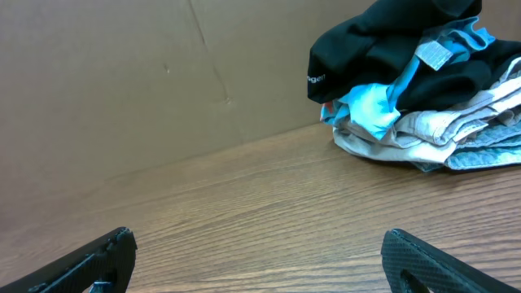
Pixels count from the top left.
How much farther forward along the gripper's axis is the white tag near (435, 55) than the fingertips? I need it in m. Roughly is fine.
0.30 metres.
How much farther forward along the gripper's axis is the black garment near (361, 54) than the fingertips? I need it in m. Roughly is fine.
0.30 metres.
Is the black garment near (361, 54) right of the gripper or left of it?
Right.
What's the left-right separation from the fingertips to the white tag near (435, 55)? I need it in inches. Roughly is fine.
Right 9 inches.
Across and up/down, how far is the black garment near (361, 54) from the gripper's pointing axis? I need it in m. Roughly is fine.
Right 0.14 metres and up 0.04 metres.
